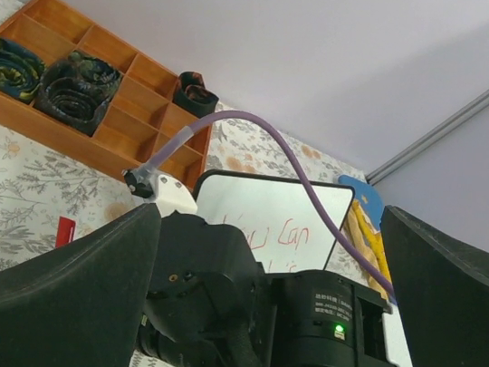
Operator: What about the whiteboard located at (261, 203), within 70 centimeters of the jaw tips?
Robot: Yes.
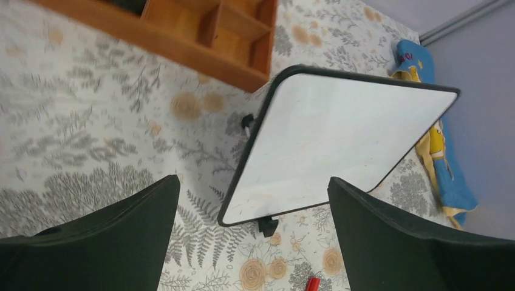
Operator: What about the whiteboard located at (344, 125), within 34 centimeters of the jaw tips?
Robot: Yes.
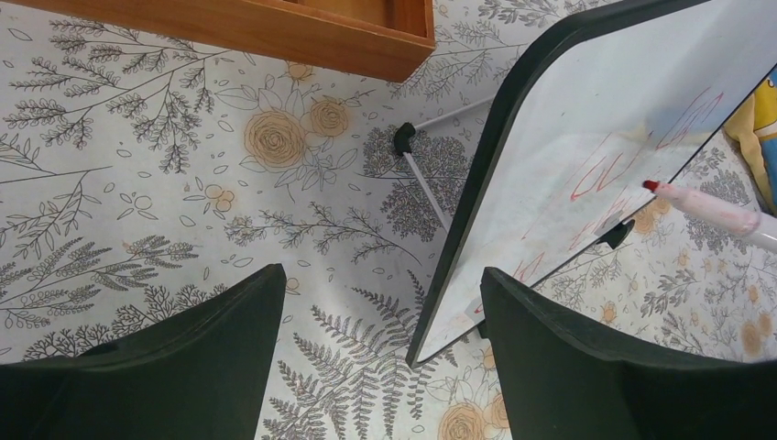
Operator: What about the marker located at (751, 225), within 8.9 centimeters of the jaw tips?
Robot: No.
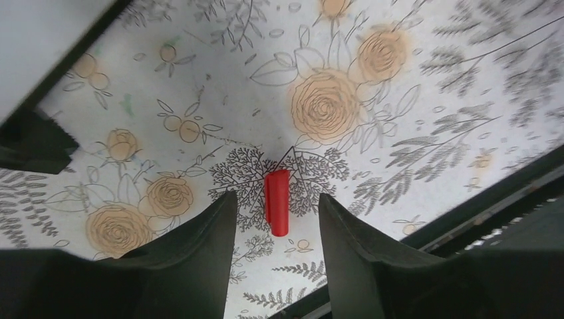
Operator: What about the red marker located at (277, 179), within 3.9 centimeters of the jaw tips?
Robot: Yes.
